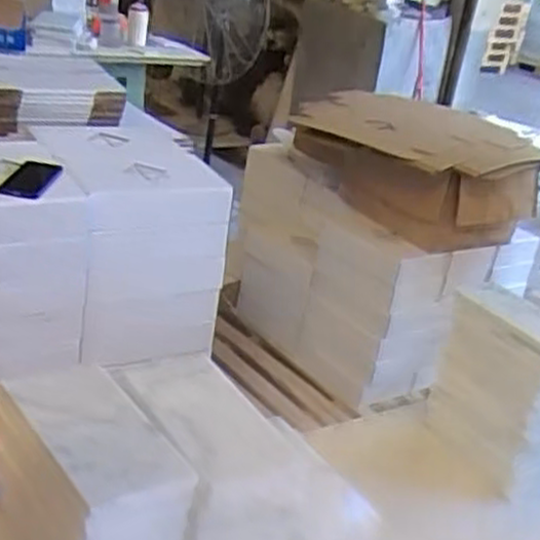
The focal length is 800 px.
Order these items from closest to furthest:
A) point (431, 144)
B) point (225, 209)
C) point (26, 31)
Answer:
point (225, 209)
point (431, 144)
point (26, 31)

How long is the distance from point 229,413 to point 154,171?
1199 mm

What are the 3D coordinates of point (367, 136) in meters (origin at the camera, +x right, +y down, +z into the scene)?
(0.269, -0.369, 2.246)

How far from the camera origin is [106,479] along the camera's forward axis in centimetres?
50.1

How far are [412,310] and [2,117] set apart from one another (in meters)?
1.224

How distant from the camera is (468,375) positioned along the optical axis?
1054mm

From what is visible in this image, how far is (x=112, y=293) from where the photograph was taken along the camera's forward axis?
179.9cm

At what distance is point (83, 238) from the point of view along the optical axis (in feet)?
5.262

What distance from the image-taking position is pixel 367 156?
2315 mm

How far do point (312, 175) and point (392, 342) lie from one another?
0.644 m

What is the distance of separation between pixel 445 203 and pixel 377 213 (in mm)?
289

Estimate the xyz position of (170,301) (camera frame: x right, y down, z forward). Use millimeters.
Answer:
(-229, 73, 1839)

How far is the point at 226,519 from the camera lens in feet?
1.780

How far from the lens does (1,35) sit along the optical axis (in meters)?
2.616

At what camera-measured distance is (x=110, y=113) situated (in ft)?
6.295

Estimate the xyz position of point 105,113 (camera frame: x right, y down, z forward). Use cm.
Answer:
(-39.0, -36.8, 191.5)

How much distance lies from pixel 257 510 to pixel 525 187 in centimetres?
192.7

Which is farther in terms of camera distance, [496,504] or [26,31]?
[26,31]

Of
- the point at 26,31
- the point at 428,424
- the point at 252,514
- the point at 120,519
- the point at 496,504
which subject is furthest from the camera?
the point at 26,31

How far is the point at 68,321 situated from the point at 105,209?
24.4 centimetres

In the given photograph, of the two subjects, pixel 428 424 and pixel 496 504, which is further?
pixel 428 424

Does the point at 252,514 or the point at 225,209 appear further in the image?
the point at 225,209

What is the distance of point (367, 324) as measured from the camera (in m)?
2.428
